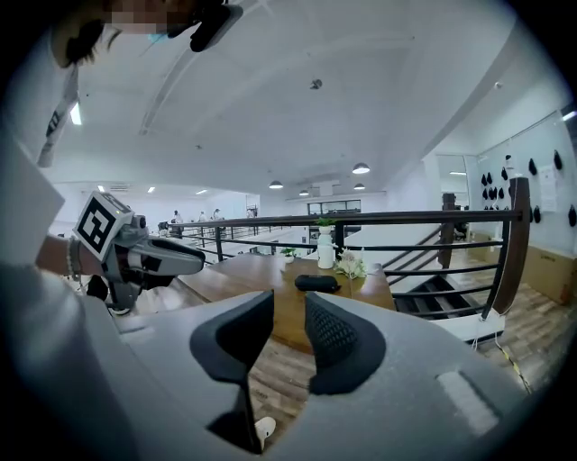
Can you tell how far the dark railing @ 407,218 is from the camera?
It's about 66.8 centimeters away.

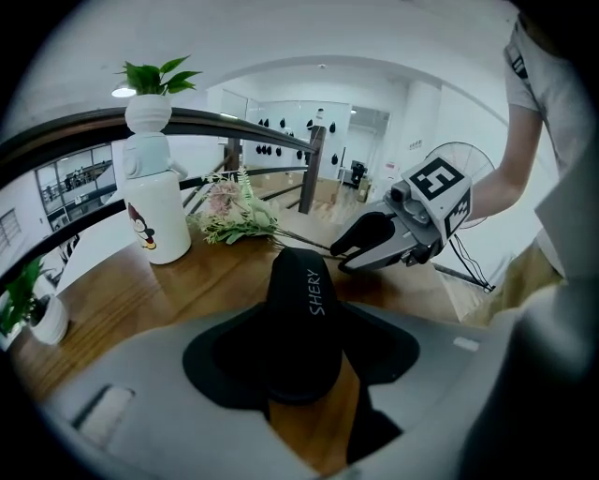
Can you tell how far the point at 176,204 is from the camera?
It's about 15.4 centimeters away.

